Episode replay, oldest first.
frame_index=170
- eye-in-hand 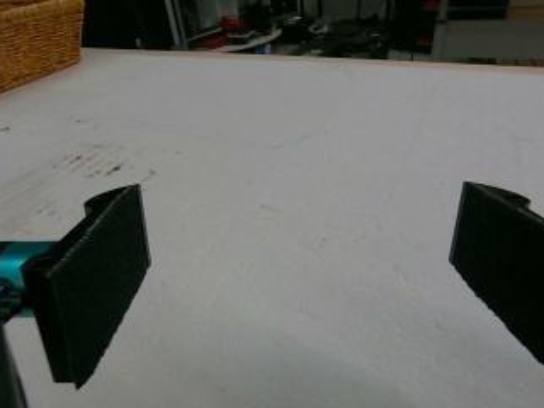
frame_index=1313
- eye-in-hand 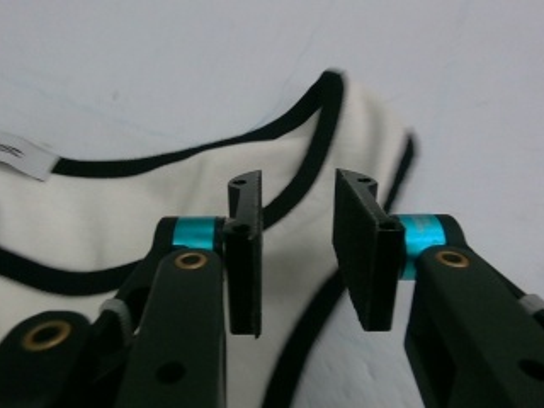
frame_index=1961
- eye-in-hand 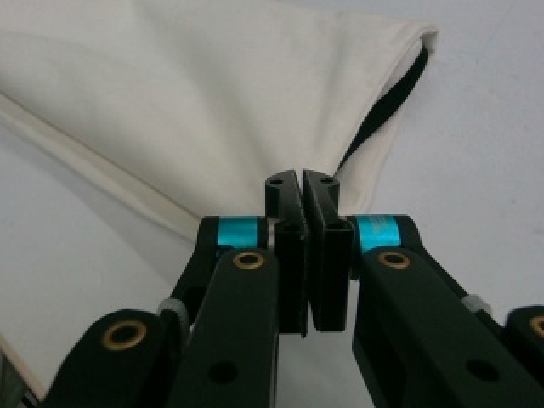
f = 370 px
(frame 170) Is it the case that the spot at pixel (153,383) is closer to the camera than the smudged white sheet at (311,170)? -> yes
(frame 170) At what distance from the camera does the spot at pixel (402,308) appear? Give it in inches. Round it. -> 6 in or so.
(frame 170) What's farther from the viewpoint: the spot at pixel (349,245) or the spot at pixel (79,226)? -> I'd go with the spot at pixel (349,245).
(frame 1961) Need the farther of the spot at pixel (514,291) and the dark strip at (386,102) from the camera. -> The dark strip at (386,102) is farther.
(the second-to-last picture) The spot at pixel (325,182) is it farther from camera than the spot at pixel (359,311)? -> yes
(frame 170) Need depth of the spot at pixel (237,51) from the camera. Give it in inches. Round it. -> I'd estimate 105 in.
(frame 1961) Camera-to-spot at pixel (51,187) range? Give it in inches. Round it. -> 7 in or so.
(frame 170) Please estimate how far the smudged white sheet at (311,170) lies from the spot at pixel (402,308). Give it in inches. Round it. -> Estimated: 4 in.
